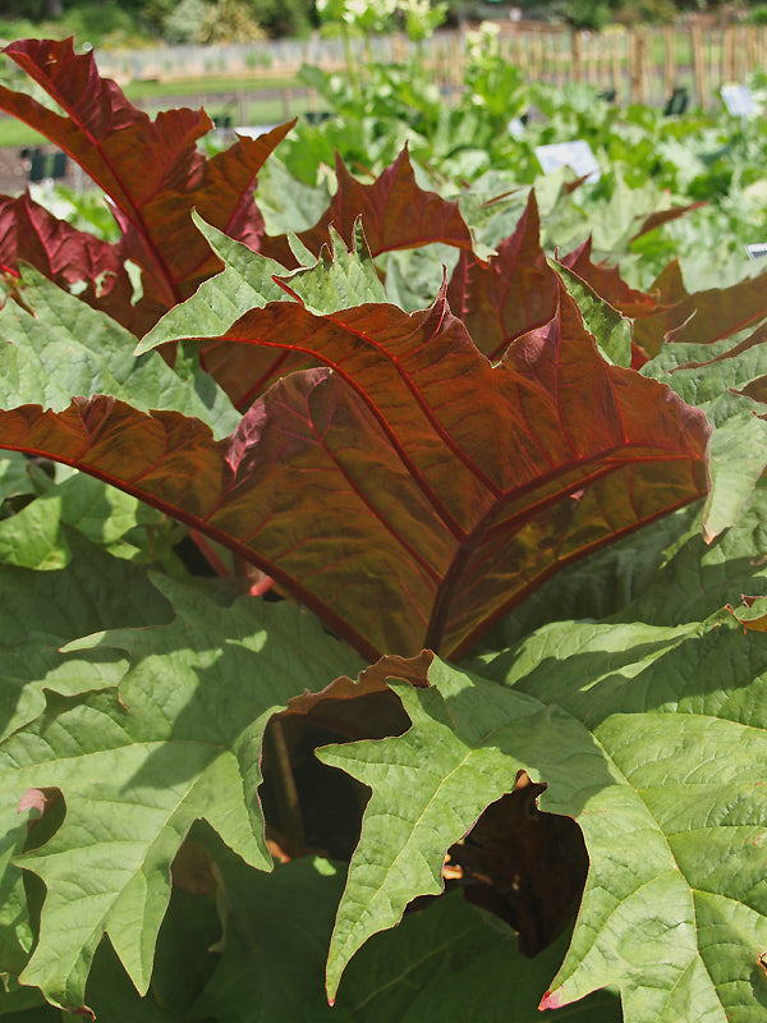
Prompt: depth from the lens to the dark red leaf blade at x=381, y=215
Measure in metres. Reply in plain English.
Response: The camera is 1.99 m from the dark red leaf blade at x=381, y=215.

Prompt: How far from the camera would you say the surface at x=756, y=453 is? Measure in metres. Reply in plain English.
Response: About 1.47 m.

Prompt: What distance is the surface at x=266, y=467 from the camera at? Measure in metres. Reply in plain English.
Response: The surface at x=266, y=467 sits about 1.73 m away.

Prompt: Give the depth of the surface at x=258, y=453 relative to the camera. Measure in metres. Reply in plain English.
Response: That's 1.72 m.

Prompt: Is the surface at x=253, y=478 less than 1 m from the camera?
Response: No

